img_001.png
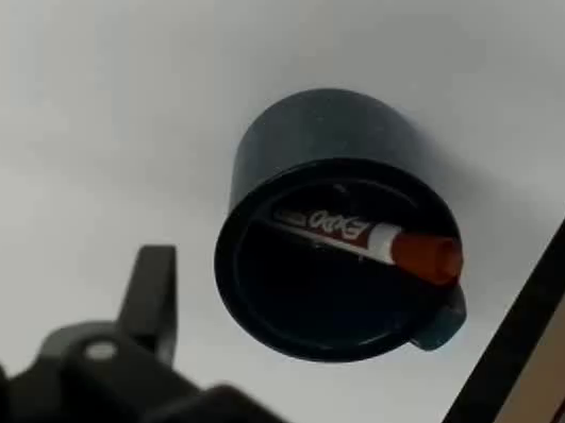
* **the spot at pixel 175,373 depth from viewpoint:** 11.1 centimeters
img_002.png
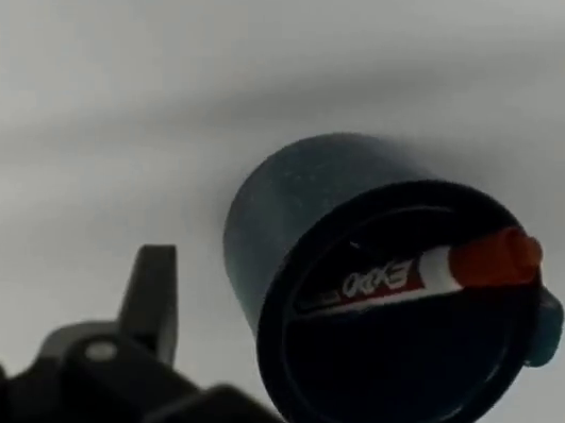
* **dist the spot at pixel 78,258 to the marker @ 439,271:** 15.0 centimeters
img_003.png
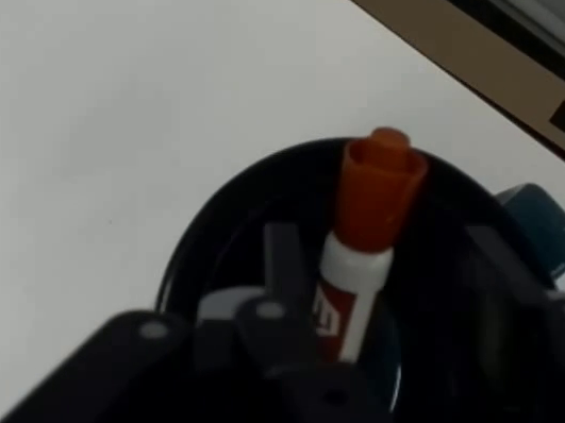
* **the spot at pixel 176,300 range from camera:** 17.5 centimeters
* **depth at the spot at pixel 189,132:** 27.5 centimeters
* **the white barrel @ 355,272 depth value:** 18.7 centimeters
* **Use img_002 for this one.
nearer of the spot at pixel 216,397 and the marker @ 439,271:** The spot at pixel 216,397
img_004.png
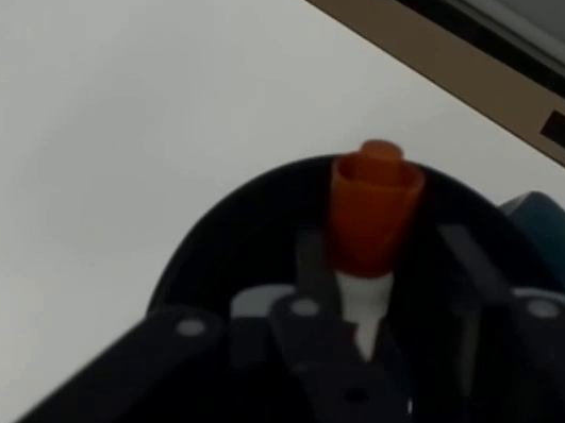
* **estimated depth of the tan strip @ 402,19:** 121.4 centimeters
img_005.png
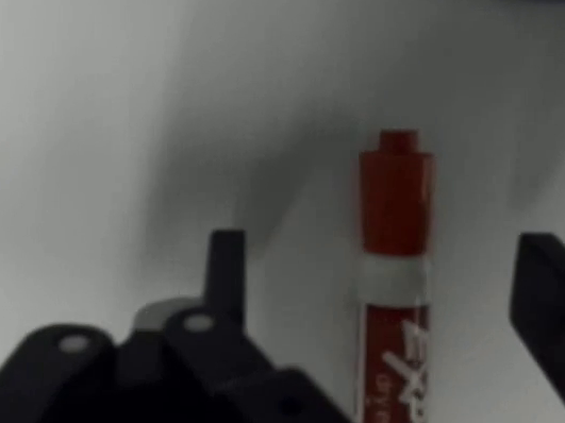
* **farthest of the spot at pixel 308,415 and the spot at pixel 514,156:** The spot at pixel 514,156
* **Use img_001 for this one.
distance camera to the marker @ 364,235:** 33.3 centimeters
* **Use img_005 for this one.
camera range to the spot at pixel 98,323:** 17.2 centimeters
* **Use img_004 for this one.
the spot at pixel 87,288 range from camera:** 24.4 centimeters
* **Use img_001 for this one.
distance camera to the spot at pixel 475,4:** 36.6 centimeters
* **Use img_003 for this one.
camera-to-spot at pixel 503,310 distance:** 14.6 centimeters
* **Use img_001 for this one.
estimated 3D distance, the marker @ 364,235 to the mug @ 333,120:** 5.4 centimeters
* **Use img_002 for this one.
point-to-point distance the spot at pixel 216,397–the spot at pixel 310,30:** 24.4 centimeters
